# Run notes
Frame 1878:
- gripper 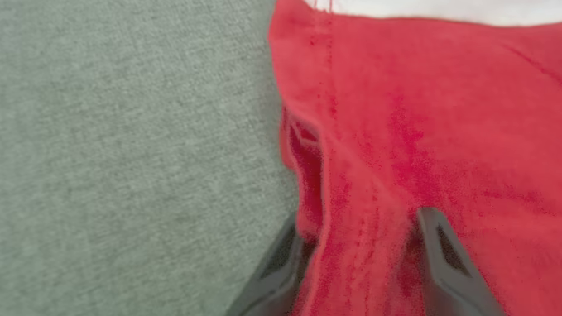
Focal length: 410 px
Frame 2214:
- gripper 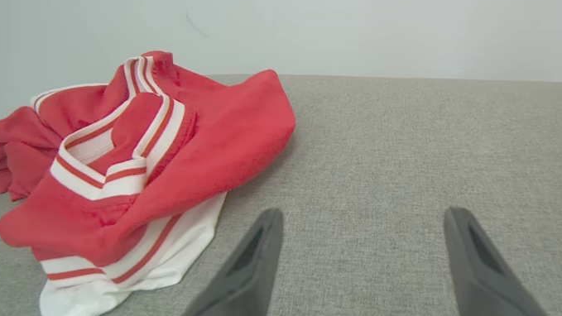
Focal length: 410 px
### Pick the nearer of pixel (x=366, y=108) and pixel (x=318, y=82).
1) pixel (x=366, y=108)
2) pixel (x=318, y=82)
1)

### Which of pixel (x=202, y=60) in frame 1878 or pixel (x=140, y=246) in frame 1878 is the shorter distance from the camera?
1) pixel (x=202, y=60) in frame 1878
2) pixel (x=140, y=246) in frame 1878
2)

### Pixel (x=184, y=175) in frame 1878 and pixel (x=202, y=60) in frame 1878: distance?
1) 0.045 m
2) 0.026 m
1)

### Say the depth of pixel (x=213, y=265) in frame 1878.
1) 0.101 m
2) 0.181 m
1)

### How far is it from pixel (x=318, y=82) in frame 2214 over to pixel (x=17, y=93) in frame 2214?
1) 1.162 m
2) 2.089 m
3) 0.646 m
3)

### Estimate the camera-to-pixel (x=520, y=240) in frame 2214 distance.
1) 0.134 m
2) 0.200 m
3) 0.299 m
2)

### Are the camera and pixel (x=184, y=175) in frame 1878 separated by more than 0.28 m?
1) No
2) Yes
1)

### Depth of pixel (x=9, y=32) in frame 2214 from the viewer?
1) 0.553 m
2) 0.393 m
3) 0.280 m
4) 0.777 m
4)

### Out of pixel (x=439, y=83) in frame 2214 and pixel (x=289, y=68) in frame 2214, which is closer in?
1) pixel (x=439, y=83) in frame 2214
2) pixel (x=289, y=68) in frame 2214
1)

